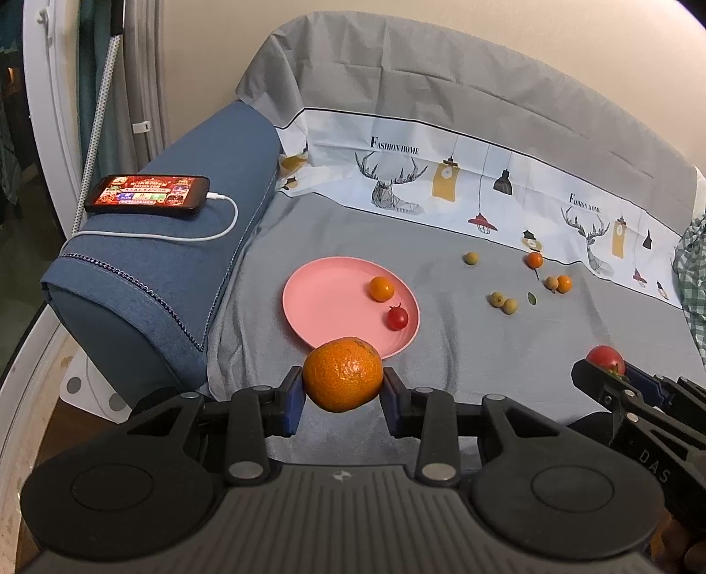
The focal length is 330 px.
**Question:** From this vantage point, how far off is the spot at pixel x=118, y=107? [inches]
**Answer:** 23.9 inches or so.

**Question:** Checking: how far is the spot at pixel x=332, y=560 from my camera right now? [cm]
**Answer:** Roughly 3.8 centimeters from the viewpoint.

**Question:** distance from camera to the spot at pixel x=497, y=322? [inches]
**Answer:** That's 20.6 inches.

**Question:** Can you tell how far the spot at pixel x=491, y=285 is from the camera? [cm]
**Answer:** Close to 59.0 centimeters.

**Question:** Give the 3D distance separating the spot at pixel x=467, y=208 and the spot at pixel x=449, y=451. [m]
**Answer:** Approximately 0.796 meters.

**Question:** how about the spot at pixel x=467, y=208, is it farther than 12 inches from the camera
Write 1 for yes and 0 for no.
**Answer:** 1

